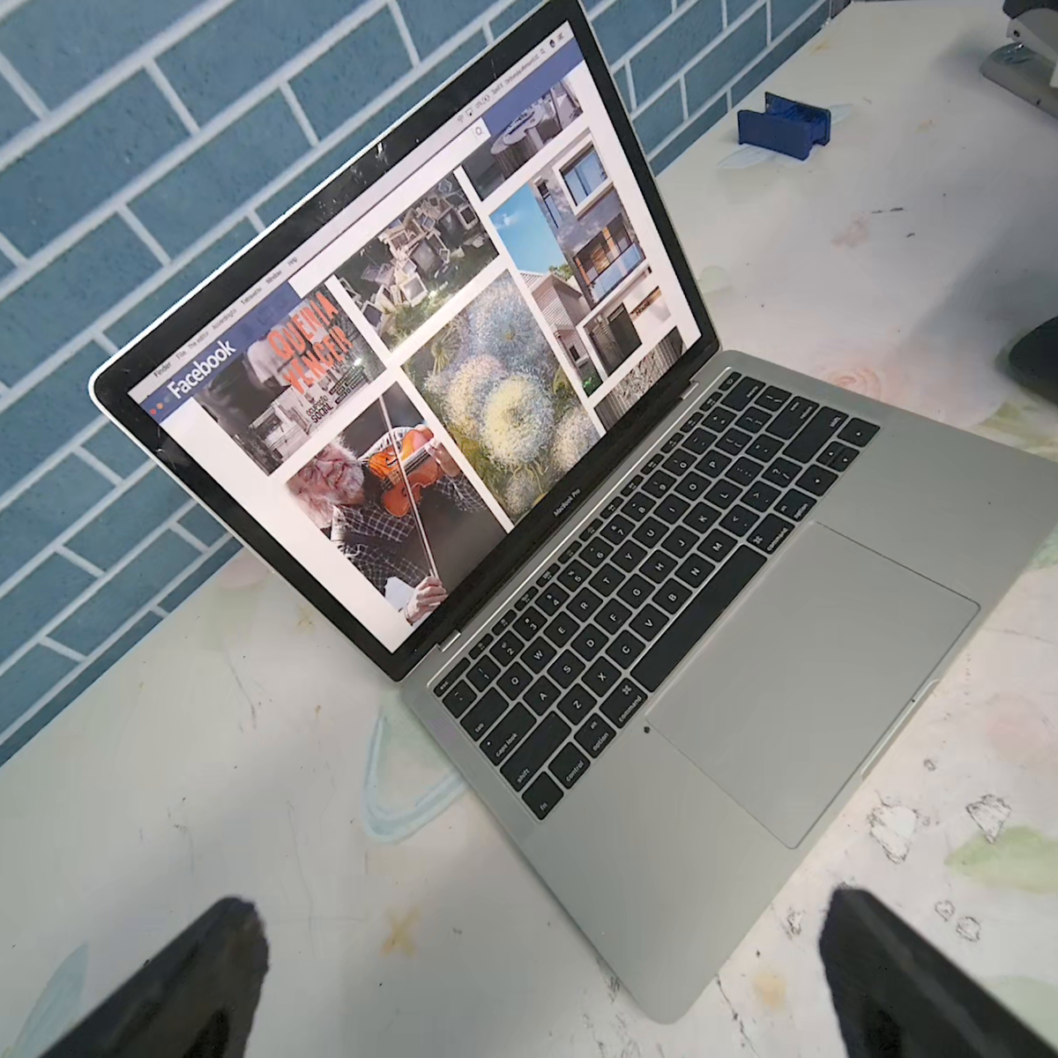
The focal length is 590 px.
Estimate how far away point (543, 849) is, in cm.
28.5
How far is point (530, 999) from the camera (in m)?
0.26
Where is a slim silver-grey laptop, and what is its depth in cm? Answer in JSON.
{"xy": [664, 563], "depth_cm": 34.0}
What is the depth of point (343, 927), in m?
0.30
